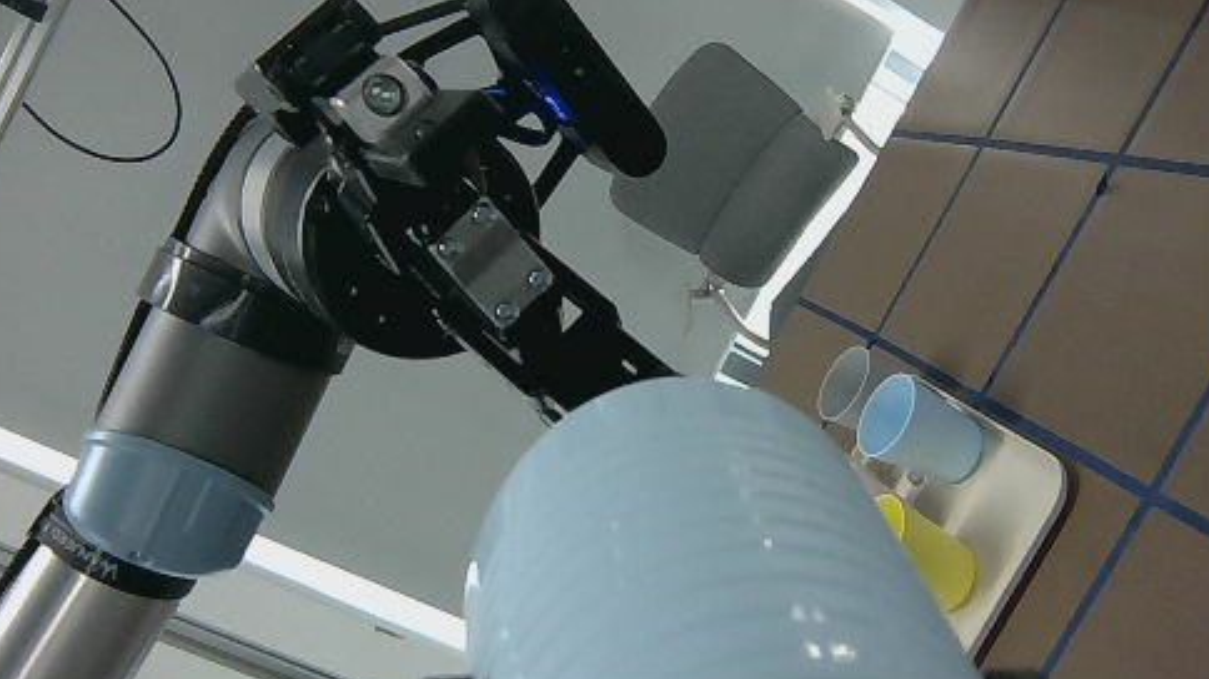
max dimension of the cup at [907, 425] ... 10cm
the cup at [907, 425] depth (from camera) ... 96cm
the cup at [907, 425] measured width ... 7cm
